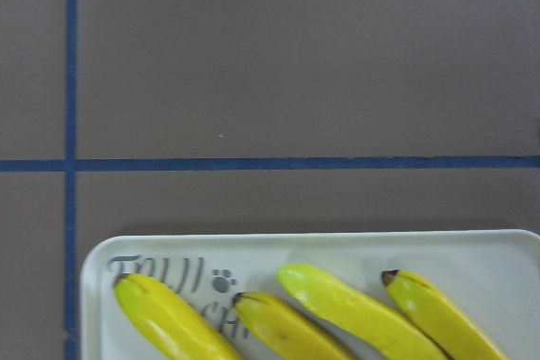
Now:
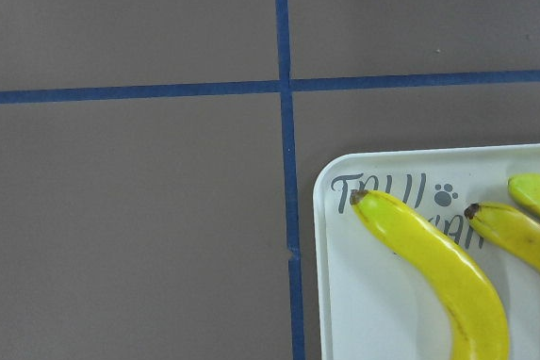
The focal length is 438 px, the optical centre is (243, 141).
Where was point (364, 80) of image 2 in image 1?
[147, 163]
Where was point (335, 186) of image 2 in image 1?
[112, 267]
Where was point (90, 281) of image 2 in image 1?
out of view
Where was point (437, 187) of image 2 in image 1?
[215, 272]
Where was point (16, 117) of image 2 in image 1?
out of view
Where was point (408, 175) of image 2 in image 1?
[186, 259]
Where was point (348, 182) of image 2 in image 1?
[125, 263]
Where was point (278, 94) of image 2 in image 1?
[62, 173]
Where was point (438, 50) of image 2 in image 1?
[222, 135]
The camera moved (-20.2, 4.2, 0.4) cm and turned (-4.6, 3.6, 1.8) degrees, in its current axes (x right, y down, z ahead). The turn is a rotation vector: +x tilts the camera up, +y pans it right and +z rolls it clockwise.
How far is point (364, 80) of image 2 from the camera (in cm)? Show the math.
Match in image 1: (147, 163)
Lens distortion: small
Without the rotation = (147, 163) rotated by (4.6, -3.6, -1.8) degrees = (118, 131)
Shift in x = 118 - 364 = -246 px
Pixels from centre = 118 - 243 = -125 px
Depth = (focal length × move right - pixels from centre × move ahead) / shift = (438 × (-20.2) - (-125) × 0.4) / (-246) = (-8847.6 - (-50)) / (-246) = -8797.6 / (-246) = 35.8 cm
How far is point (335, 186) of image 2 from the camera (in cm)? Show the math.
Match in image 1: (112, 267)
Lens distortion: small
Without the rotation = (112, 267) rotated by (4.6, -3.6, -1.8) degrees = (88, 236)
Shift in x = 88 - 335 = -247 px
Pixels from centre = 88 - 243 = -155 px
Depth = (focal length × move right - pixels from centre × move ahead) / shift = (438 × (-20.2) - (-155) × 0.4) / (-247) = (-8847.6 - (-62)) / (-247) = -8785.6 / (-247) = 35.6 cm
